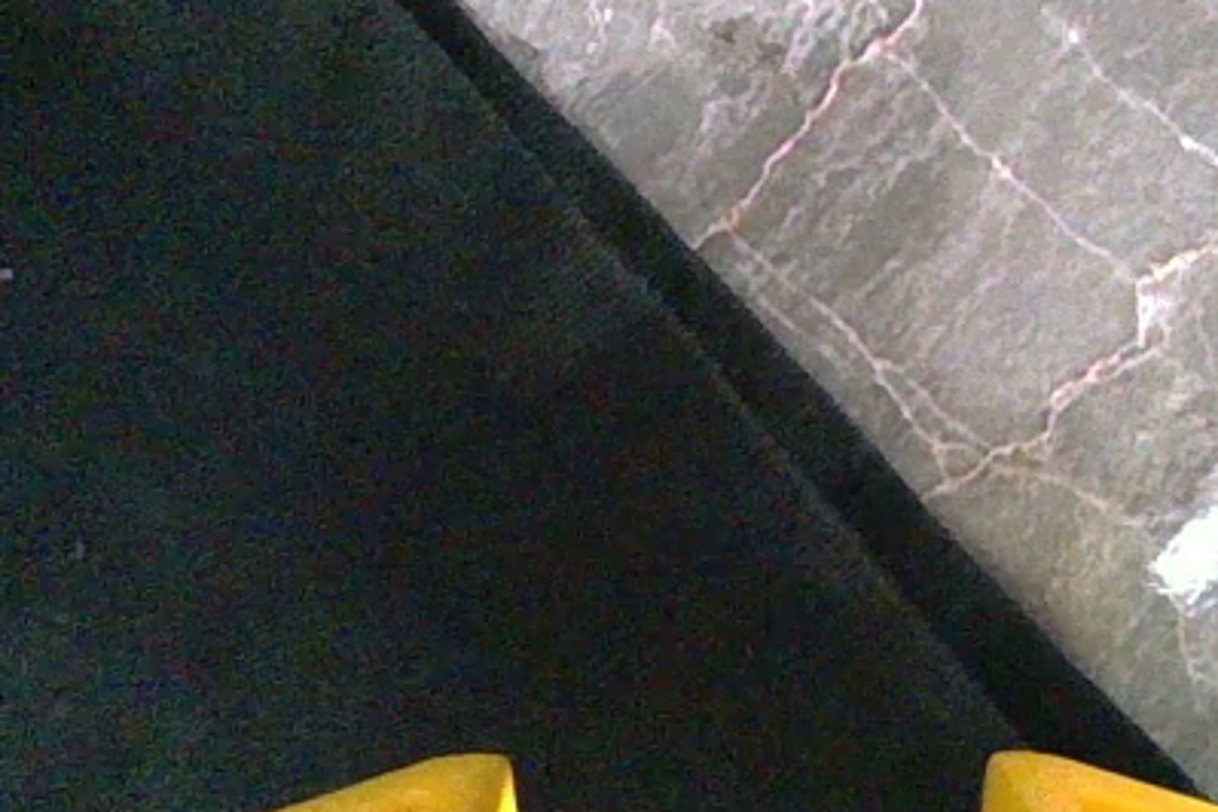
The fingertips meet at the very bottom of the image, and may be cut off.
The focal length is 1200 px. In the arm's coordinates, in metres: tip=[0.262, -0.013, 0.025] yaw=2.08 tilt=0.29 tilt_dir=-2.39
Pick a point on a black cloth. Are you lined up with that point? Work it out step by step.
Black cloth: at (261, 431)
Spot straight below the gripper: (755, 760)
Gap right in the image ≈ -0.042 m
Gap up in the image ≈ 0.028 m
Image right, in the arm's axes = (cos(yaw), sin(yaw)) = (cos(2.08), sin(2.08)) = (-0.487, 0.873)
Image up, in the arm's axes = (-sin(yaw), cos(yaw)) = (-0.873, -0.487)
Move = gap right × image right + gap up × image up = -0.042 × (-0.487, 0.873) + 0.028 × (-0.873, -0.487) = (-0.004, -0.050) m
New position = tip + move = (0.262, -0.013) + (-0.004, -0.050) = (0.258, -0.063) m
Distance to move = √((-0.004)² + (-0.050)²) = 0.050 m
Lined up (within 0.02 m)? 0.050 ≥ 0.02, so no
